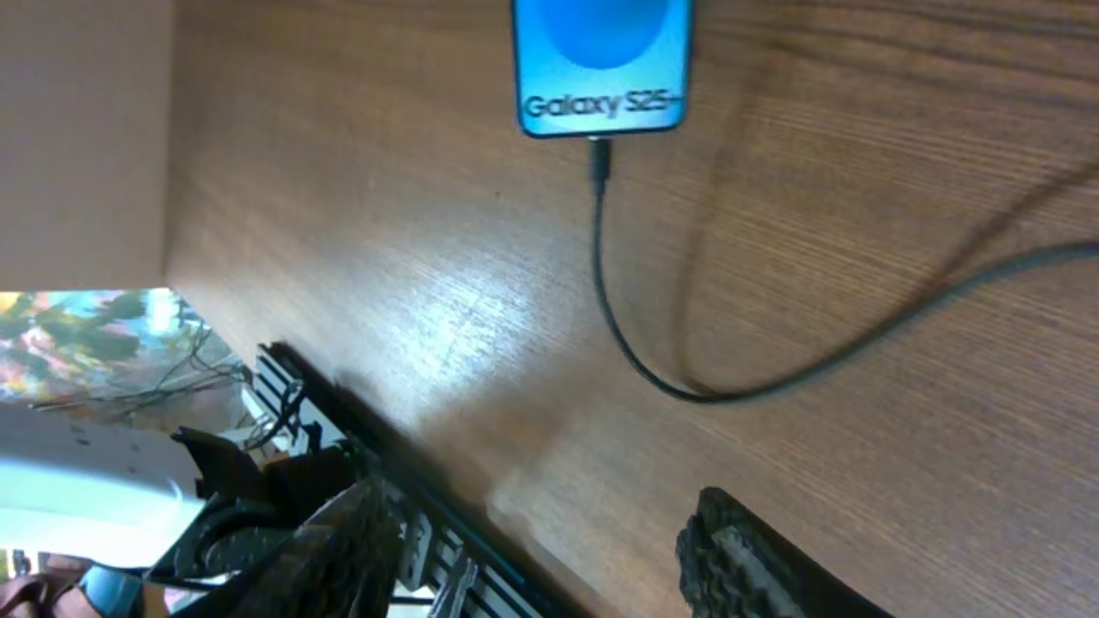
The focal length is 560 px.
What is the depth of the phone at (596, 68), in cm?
23.3
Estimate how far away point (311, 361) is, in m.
0.532
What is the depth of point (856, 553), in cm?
24.0
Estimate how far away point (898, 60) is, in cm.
21.8
